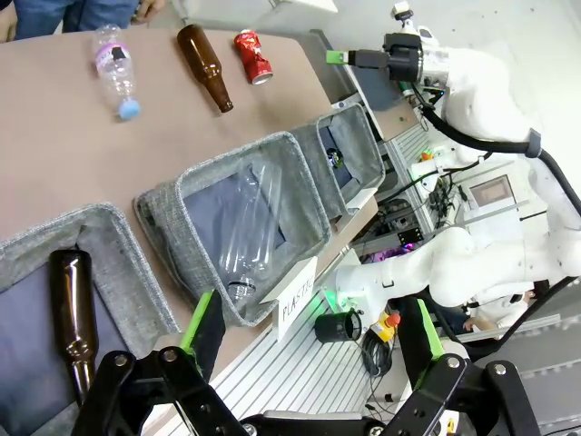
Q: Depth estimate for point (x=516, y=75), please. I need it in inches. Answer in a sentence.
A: Measured from the camera, point (x=516, y=75) is 67.7 in away.
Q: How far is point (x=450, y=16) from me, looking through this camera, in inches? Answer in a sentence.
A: As far as I can tell, point (x=450, y=16) is 69.5 in from the camera.
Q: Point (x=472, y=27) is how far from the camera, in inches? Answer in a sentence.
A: Relative to the camera, point (x=472, y=27) sits at a depth of 68.3 in.
